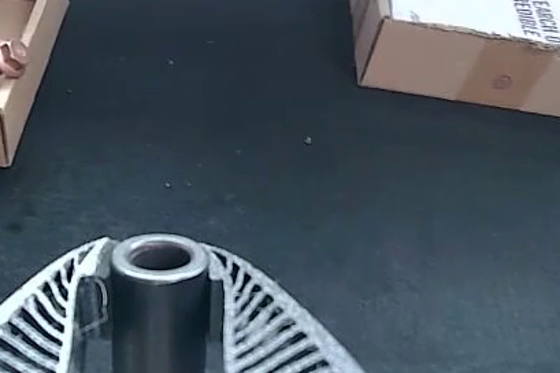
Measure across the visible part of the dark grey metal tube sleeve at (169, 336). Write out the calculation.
Actual size ≈ 1.8 cm
Edge pixels: (112, 336), (206, 336)
Apparent size = 206 - 112 = 94 px
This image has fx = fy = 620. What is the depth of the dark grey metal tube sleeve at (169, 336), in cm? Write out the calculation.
Distance from the camera = focal length × actual size / apparent size = 620 × 1.8 / 94 = 11.9 cm
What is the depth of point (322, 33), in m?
0.427
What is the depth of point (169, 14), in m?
0.423
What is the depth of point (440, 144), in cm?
36.0
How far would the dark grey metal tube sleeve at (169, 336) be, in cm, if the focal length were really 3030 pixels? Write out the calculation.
Distance from the camera = focal length × actual size / apparent size = 3030 × 1.8 / 94 = 58.0 cm
